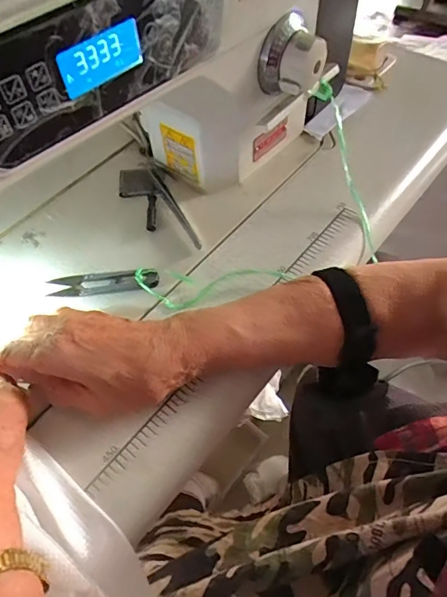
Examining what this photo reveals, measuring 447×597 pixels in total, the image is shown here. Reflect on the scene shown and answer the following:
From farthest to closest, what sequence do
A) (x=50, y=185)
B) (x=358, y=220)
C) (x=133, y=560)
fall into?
(x=50, y=185)
(x=358, y=220)
(x=133, y=560)

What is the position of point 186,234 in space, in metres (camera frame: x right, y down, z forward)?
(-0.034, -0.060, 0.406)

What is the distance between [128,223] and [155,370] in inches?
7.23

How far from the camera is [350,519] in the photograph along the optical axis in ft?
1.388

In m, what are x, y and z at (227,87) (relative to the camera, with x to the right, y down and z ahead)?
(0.003, -0.168, 0.348)

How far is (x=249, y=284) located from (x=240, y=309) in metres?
0.062

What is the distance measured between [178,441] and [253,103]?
0.287 metres

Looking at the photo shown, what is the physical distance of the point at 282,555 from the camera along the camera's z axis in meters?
0.386

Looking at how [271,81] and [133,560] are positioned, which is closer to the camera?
[133,560]

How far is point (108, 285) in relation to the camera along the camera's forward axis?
377mm

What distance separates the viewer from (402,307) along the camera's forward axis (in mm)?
313

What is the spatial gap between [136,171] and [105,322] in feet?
0.654

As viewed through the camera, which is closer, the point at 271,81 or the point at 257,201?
the point at 271,81

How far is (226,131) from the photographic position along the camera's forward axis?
38.1 cm

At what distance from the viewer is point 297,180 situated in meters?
0.425

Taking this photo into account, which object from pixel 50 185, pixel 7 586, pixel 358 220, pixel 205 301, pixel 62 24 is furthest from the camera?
pixel 50 185

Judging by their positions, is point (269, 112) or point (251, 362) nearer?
point (251, 362)

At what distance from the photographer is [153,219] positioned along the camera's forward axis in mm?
417

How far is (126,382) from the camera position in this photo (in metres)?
0.283

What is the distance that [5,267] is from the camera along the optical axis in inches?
15.52

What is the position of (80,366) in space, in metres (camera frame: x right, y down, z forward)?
(-0.092, 0.043, 0.280)

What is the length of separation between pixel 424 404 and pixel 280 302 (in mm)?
267

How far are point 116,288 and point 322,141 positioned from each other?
0.264 metres
